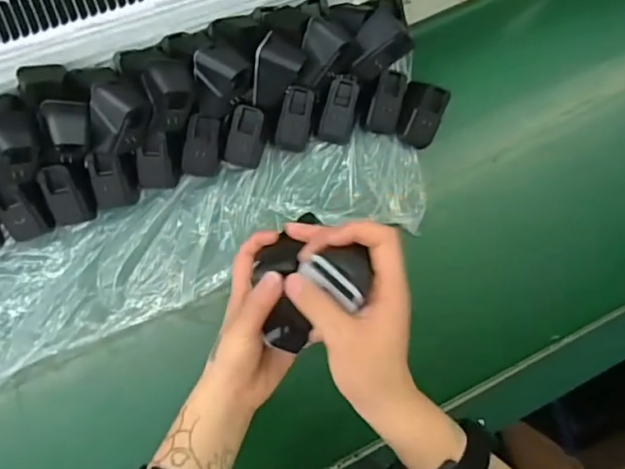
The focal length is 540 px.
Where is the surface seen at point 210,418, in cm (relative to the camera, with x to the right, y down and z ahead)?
(-7.7, 14.0, 41.5)

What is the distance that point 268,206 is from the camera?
58.2cm

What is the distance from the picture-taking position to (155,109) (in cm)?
49.6

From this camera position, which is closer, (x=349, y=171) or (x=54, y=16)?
(x=54, y=16)

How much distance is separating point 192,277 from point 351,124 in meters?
0.23

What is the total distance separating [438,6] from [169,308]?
44.2 centimetres

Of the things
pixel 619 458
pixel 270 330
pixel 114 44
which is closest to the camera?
pixel 270 330

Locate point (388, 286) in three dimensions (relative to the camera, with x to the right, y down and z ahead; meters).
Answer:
(0.050, 0.034, 0.352)

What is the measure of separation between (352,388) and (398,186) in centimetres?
29.4

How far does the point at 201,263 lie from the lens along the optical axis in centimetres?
57.0

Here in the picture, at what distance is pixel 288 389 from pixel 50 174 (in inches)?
13.56

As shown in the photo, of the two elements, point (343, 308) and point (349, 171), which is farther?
point (349, 171)

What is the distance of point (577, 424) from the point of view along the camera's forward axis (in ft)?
3.39

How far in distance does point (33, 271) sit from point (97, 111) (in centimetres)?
19.0

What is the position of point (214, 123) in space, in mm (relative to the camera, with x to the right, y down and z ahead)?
(-97, -109, 538)

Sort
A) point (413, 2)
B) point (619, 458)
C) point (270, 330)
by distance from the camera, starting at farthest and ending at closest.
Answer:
point (619, 458), point (413, 2), point (270, 330)

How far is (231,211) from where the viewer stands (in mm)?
576

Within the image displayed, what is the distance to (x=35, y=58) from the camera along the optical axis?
1.649 feet

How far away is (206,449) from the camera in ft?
1.34

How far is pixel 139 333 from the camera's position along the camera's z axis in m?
0.58

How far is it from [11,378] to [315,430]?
32.8cm

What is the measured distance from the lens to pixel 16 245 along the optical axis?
559 mm

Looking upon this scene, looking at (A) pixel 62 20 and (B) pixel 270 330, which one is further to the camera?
(A) pixel 62 20
